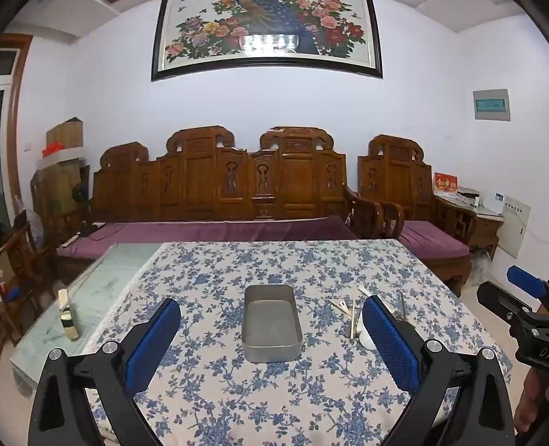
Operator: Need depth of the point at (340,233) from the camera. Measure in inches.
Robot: ~51.3 inches
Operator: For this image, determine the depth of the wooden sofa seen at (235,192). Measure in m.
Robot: ~1.553 metres
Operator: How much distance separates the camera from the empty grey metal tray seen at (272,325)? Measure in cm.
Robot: ~49.3 centimetres
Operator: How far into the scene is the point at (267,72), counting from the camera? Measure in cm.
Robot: ~138.4 centimetres
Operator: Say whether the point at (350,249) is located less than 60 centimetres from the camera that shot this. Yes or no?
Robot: no
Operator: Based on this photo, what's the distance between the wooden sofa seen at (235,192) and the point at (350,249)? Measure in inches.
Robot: ~37.3 inches
